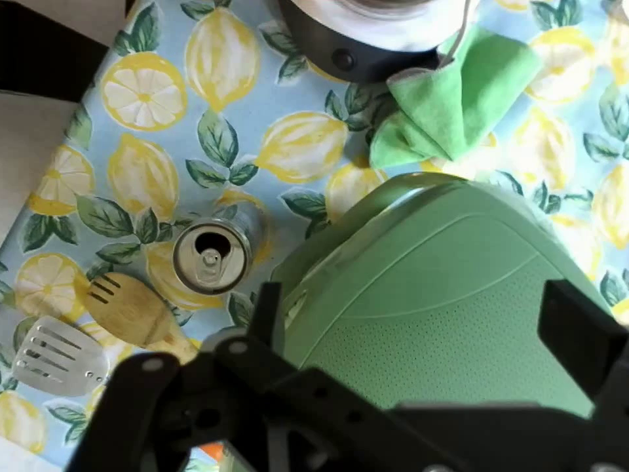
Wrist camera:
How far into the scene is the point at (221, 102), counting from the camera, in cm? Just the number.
46.9
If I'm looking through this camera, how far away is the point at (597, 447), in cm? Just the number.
7.3
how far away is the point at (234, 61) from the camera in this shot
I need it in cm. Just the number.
46.1
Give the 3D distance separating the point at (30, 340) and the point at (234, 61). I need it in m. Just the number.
0.348
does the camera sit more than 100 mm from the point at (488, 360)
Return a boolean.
true
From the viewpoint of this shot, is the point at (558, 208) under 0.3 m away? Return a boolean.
false
